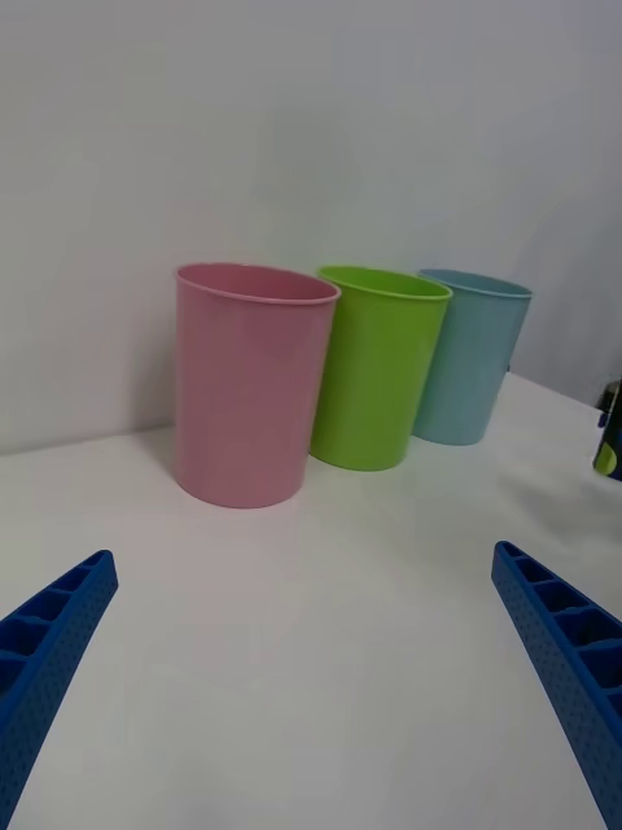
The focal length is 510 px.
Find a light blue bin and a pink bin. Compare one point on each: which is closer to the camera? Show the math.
Light blue bin: at (478, 339), depth ≈ 63.1 cm
Pink bin: at (249, 361), depth ≈ 43.7 cm
Comparison: 43.7 < 63.1
Answer: pink bin
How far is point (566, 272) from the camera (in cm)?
105.3
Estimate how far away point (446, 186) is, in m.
0.746
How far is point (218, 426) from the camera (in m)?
0.471
